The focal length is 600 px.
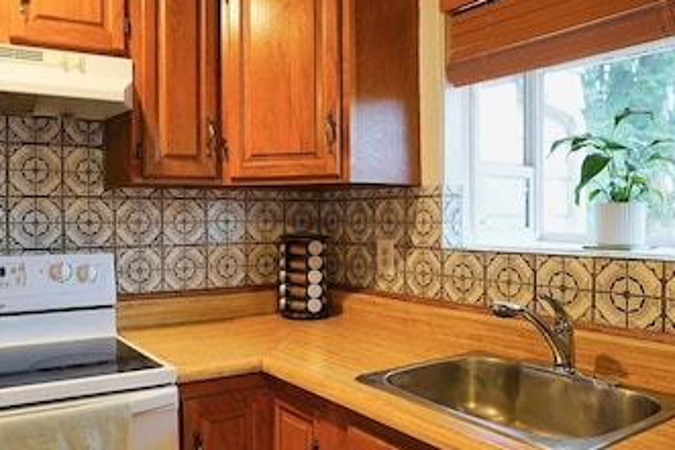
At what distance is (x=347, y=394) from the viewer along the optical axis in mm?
1332

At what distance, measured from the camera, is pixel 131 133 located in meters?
1.78

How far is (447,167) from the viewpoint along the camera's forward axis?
1.97 meters

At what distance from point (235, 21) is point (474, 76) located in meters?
0.77

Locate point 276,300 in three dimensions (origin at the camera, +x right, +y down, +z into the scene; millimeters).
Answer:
(-250, 300, 2356)

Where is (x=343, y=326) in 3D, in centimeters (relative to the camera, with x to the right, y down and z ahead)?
(1, 36, 208)

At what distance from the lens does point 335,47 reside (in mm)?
1860

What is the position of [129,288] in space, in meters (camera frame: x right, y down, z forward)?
(-0.73, 0.22, 2.04)

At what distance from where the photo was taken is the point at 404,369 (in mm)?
1521

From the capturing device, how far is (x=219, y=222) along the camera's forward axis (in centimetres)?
226

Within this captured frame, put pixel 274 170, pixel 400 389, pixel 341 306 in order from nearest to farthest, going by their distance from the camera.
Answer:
pixel 400 389 → pixel 274 170 → pixel 341 306

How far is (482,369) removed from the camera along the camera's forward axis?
1631mm

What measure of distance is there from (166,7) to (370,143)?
76cm

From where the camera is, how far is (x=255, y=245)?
7.72ft

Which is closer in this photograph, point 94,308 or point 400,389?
point 400,389

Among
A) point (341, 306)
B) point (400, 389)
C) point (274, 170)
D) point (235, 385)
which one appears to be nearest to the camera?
point (400, 389)

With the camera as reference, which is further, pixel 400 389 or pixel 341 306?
pixel 341 306

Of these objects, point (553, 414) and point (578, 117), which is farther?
point (578, 117)

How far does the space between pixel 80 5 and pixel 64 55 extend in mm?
197

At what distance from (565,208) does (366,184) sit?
61 centimetres

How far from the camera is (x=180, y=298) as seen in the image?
2.13 m

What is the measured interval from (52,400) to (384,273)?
1.20 m

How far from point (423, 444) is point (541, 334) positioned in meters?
0.53
